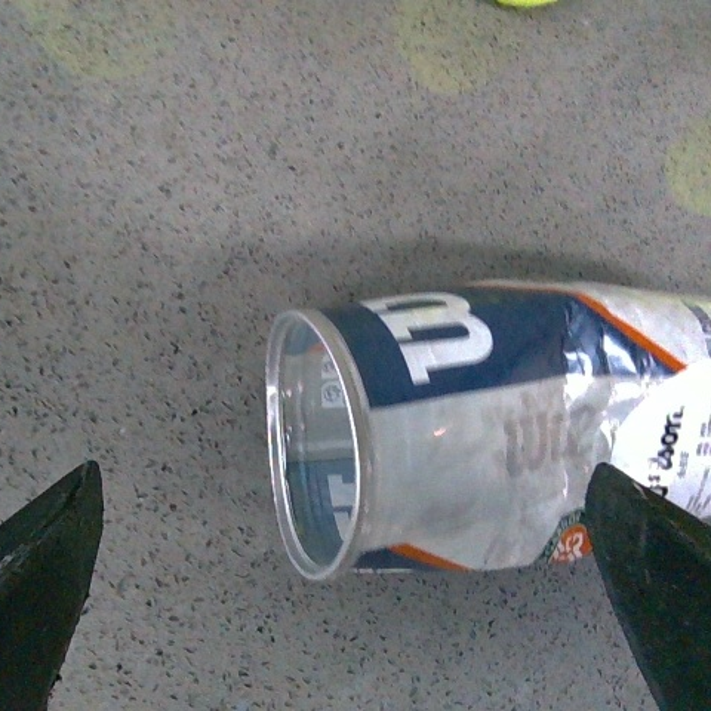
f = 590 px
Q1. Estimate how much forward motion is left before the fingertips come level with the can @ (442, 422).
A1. 1.4 inches

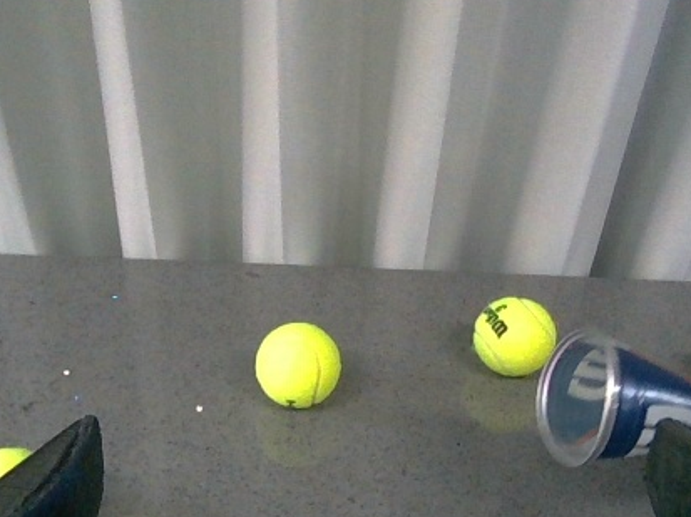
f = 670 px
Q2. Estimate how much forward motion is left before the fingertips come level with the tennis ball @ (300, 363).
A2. 13.4 inches

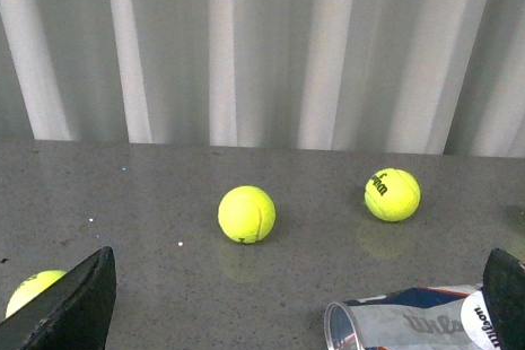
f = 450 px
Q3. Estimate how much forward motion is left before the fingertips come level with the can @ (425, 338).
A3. 5.5 inches

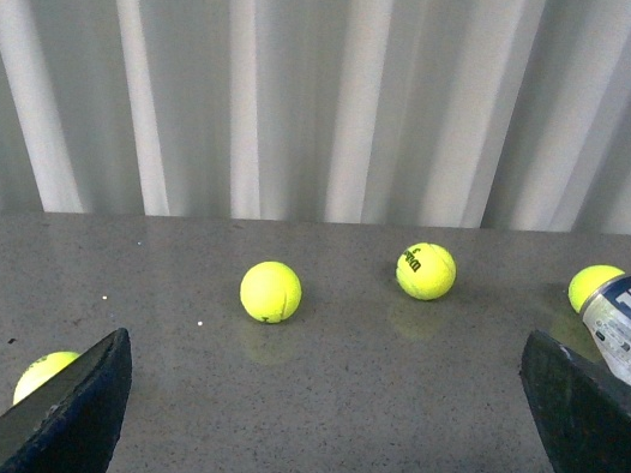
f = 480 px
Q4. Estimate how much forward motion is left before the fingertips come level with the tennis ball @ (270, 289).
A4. 13.4 inches

